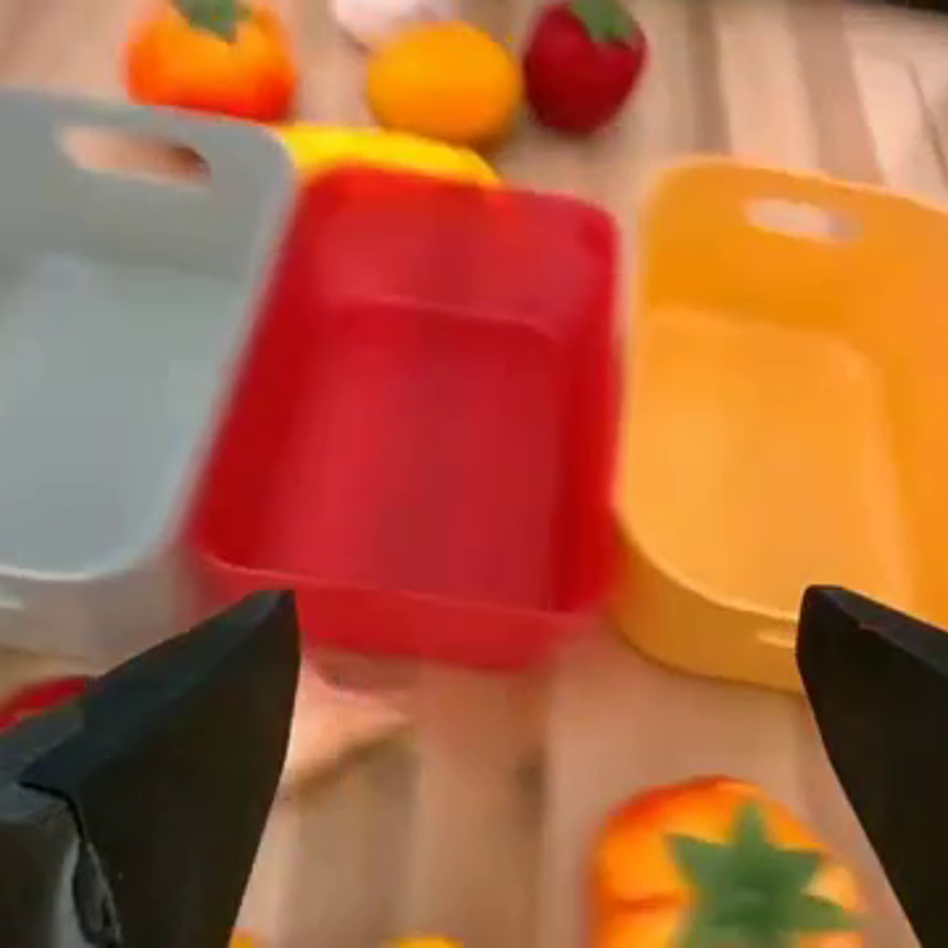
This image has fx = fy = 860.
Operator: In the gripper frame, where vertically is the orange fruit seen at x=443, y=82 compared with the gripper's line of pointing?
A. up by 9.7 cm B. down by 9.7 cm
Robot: A.
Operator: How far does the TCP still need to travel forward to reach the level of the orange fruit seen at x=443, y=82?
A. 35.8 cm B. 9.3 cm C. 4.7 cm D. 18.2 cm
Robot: A.
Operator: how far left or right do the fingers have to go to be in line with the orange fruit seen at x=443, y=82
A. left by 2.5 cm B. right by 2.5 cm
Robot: A.
